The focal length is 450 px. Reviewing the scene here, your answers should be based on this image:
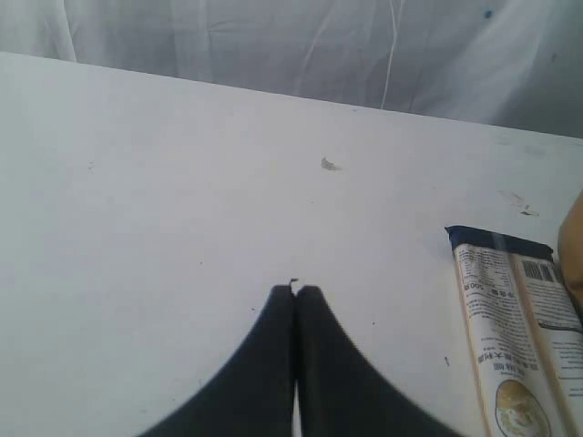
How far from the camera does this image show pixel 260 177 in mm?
494

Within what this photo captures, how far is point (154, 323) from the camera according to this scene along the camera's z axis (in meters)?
0.313

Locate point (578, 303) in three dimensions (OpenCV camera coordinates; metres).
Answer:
(0.221, 0.080, 0.347)

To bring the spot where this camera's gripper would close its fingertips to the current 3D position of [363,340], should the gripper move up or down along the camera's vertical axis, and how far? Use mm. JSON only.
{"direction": "down", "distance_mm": 70}

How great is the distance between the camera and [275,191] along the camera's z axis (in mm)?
473

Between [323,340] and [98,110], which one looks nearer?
[323,340]

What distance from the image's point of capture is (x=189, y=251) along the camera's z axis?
37.8 centimetres

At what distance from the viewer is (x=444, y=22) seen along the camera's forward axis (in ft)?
2.350

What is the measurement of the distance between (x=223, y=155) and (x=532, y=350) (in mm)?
362

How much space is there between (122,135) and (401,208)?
0.335m

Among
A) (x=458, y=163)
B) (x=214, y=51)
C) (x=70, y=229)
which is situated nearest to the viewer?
(x=70, y=229)

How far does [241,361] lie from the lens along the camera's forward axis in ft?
0.262

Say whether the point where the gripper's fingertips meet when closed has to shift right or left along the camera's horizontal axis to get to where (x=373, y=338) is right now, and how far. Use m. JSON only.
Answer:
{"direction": "right", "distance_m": 0.059}

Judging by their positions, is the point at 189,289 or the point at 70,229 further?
the point at 70,229

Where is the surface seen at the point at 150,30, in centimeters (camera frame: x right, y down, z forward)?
(-23.8, -28.7, 77.3)

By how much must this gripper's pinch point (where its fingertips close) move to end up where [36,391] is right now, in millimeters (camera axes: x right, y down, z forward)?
(-149, 81, 144)

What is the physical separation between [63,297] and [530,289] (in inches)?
13.80

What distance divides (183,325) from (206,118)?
1.167 ft

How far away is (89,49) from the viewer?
0.798 metres

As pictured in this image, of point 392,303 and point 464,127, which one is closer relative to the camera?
point 392,303

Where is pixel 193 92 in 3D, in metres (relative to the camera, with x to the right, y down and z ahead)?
(-0.146, -0.161, 0.680)

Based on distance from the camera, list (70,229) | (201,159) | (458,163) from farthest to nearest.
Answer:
(458,163)
(201,159)
(70,229)

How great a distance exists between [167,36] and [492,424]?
73.5 cm

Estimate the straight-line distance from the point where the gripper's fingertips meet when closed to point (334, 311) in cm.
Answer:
23.1

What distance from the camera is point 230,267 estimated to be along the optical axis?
0.369 metres

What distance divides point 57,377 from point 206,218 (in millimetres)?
184

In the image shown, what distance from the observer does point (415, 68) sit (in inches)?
29.89
